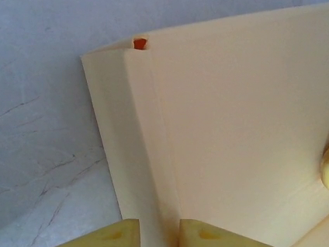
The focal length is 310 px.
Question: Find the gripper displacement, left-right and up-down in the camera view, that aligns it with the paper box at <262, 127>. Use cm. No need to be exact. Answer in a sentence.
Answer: Go 4 centimeters to the right and 2 centimeters up.

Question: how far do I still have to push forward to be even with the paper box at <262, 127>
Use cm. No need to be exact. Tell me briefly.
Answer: 3 centimeters.

